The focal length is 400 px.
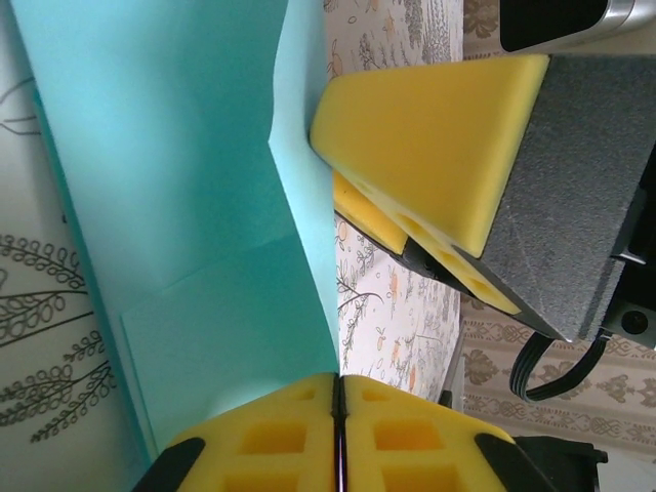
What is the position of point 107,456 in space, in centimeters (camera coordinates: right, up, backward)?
(-4.3, -4.0, -7.6)

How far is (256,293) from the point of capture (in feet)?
0.321

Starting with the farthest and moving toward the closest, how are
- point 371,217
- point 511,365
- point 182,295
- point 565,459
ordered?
1. point 511,365
2. point 565,459
3. point 371,217
4. point 182,295

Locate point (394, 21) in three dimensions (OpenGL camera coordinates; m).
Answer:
(0.038, 0.135, -0.238)

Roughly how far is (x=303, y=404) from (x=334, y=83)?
0.062 m

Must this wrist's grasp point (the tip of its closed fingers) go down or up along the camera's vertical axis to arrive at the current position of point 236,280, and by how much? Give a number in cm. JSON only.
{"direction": "up", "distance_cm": 2.6}

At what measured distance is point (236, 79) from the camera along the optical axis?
0.274 ft

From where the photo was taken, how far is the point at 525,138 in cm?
6.7

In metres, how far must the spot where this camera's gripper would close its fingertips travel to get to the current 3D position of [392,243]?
0.056

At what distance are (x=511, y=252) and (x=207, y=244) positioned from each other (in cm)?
6.3

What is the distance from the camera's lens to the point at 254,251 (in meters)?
0.095

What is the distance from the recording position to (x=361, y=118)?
0.075 m

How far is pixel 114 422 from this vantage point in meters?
0.077

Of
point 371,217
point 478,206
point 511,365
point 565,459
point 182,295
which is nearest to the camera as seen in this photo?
point 478,206

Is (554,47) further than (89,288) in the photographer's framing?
Yes

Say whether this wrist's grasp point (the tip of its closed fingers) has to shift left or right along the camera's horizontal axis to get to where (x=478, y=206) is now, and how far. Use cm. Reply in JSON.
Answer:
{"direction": "right", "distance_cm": 2.3}

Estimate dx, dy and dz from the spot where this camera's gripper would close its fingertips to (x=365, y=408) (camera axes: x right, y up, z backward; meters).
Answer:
(0.004, 0.005, 0.021)

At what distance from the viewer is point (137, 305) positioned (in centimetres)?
7.9

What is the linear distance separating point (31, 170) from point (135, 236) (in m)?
0.020

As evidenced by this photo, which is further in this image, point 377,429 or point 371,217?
point 371,217

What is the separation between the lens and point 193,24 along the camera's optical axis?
8.0cm

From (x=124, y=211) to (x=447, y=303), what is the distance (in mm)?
453

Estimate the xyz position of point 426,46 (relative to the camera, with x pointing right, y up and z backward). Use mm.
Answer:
(79, 165, -327)

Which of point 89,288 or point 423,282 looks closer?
point 89,288

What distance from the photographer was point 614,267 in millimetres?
87

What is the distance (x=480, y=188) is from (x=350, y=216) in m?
0.066
